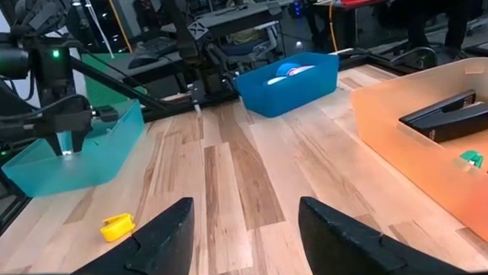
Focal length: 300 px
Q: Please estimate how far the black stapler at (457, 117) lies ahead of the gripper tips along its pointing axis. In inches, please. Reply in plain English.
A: The axial distance from the jaws to the black stapler at (457, 117) is 10.3 in.
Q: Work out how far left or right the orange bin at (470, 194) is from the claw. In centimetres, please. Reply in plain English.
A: The TCP must translate sideways to align with the orange bin at (470, 194), by 19.0 cm to the right.
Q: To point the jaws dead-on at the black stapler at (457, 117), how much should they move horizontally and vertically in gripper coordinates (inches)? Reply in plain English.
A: Aligning the claw with the black stapler at (457, 117) in the end effector's frame takes 10.9 in to the right and 0.9 in down.
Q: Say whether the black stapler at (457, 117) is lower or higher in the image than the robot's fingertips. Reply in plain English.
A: In the image, the black stapler at (457, 117) appears higher than the robot's fingertips.
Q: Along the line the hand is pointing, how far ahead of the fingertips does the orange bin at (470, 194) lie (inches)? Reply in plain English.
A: To be level with the orange bin at (470, 194), the gripper must still advance 4.6 in.
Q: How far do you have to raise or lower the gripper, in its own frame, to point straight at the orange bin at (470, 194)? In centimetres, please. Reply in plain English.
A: The up/down move of the end effector in its own frame that lines it up with the orange bin at (470, 194) is 5.5 cm down.
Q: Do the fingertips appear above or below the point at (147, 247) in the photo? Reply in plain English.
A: The fingertips appear above the point at (147, 247) in the photo.
